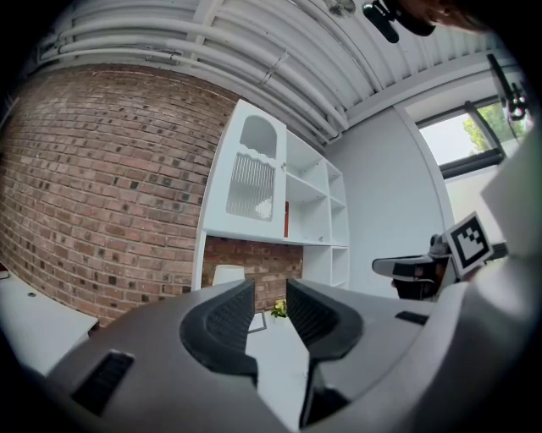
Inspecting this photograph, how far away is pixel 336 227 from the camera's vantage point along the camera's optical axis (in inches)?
39.00

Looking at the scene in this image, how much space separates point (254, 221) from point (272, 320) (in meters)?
0.648

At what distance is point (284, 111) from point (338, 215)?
4.007ft

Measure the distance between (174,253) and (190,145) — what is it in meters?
0.624

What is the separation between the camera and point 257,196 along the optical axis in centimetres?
47.1

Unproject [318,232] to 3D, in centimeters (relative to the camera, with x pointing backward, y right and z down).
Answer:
(-81.7, 32.0, 11.3)

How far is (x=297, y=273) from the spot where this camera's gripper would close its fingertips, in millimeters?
954

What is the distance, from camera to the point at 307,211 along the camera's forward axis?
0.918 metres

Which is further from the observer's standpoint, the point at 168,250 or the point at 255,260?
the point at 255,260

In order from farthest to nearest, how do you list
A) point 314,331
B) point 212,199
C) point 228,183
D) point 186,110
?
1. point 186,110
2. point 228,183
3. point 212,199
4. point 314,331

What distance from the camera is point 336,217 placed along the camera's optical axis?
1005 mm

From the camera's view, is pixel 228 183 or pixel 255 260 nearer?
pixel 228 183

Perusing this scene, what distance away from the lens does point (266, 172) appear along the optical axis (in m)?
0.514

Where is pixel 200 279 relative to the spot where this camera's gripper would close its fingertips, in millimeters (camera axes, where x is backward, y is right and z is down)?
(-214, -211, 132)

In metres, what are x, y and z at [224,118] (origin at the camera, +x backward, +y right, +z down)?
(-0.808, -0.343, -0.743)

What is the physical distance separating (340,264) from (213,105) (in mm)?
1601

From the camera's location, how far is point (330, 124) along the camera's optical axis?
1325 mm

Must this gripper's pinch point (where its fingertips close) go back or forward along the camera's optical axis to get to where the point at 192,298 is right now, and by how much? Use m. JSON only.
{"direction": "back", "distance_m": 0.042}

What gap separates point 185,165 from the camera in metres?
0.620

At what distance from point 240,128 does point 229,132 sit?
0.199 ft

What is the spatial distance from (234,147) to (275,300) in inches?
36.84

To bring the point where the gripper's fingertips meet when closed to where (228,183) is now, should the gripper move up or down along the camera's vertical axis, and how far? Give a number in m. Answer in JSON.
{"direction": "up", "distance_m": 0.161}

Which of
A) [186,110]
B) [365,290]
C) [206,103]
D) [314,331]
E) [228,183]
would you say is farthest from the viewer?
[365,290]

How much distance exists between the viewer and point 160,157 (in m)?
0.539

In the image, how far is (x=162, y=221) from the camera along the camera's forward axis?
0.518m

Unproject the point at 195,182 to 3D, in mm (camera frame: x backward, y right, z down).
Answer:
(-641, -415, -189)

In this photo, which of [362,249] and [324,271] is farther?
[362,249]
